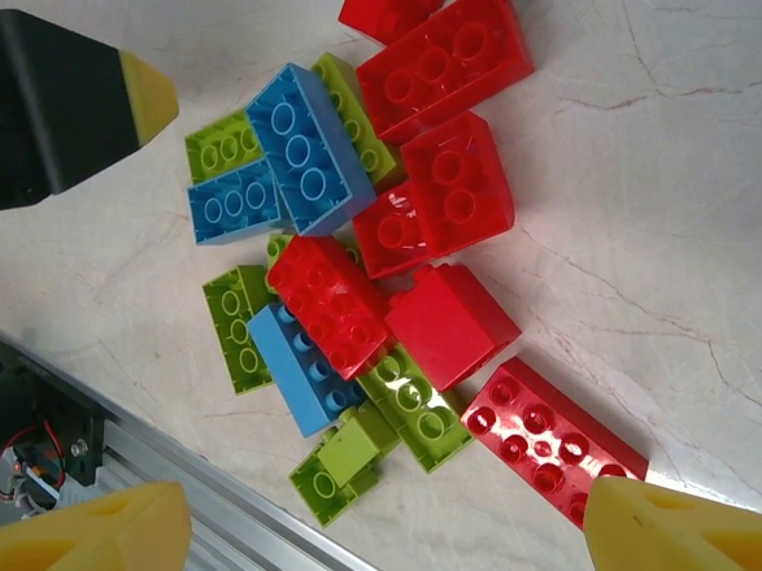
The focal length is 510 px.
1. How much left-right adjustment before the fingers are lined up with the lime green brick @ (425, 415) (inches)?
0.8 in to the right.
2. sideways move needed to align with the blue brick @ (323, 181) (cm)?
Estimate: 2.3 cm to the left.
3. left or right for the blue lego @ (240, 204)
Hmm, left.
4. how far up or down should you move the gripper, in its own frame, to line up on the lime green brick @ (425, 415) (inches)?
You'd move 2.7 in down.
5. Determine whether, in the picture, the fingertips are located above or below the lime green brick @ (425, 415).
In the picture, the fingertips are below the lime green brick @ (425, 415).
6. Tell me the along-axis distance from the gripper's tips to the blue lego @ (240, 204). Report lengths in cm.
18.6 cm along the approach axis.
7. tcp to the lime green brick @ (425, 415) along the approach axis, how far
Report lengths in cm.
About 11.5 cm.
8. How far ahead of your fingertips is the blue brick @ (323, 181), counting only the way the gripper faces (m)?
It's 0.138 m.
